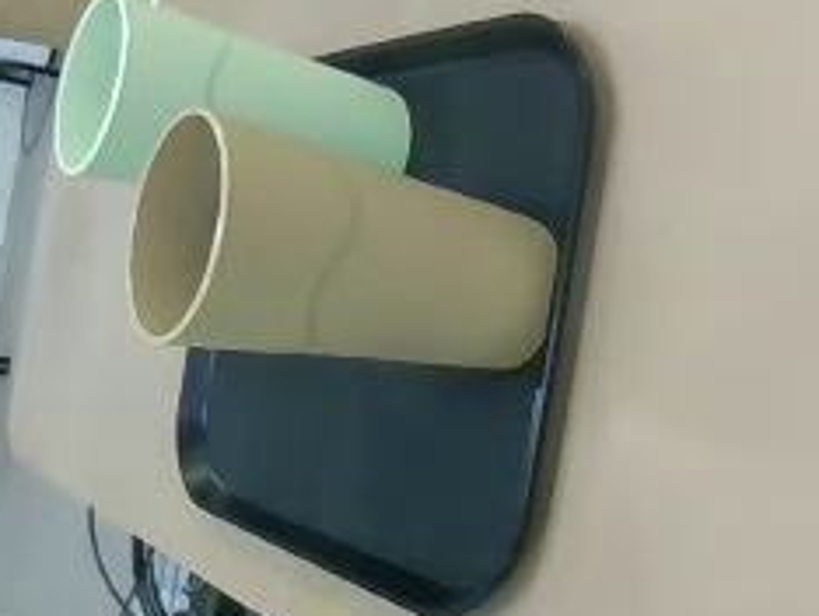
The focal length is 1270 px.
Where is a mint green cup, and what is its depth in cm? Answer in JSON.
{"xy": [148, 61], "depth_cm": 52.7}
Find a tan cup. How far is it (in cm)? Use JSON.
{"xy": [271, 243], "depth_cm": 42.5}
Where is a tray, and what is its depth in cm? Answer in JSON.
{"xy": [379, 470], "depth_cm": 60.5}
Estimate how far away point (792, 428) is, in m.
0.401
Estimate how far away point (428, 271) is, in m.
0.467
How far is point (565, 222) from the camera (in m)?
0.496
